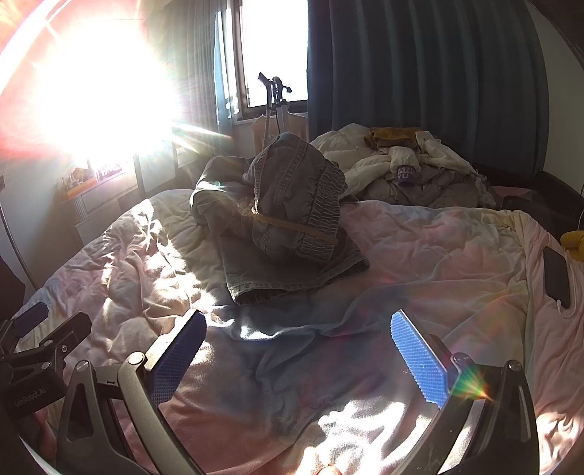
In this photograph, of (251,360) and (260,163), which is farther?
(260,163)

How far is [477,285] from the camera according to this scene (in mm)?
264

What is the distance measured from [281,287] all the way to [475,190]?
98.7cm

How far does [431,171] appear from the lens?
2.576 ft

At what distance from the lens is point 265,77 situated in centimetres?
102.4

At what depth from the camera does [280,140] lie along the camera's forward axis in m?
0.299

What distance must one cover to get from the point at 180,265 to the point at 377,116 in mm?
1322

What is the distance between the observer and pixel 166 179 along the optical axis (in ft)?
4.005

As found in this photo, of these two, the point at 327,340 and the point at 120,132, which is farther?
the point at 120,132

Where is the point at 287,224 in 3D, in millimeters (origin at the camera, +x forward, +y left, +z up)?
(309, 14, 30)

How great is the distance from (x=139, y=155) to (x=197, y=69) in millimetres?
950

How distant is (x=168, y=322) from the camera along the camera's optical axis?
0.893 feet

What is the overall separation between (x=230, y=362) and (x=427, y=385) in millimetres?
213

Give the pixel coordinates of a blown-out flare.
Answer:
(99, 84)

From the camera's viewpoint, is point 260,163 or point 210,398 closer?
point 210,398

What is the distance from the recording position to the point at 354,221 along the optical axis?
1.481ft

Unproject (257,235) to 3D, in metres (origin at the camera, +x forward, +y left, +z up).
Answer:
(0.358, 0.065, 0.018)

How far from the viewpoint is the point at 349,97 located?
1.115 meters
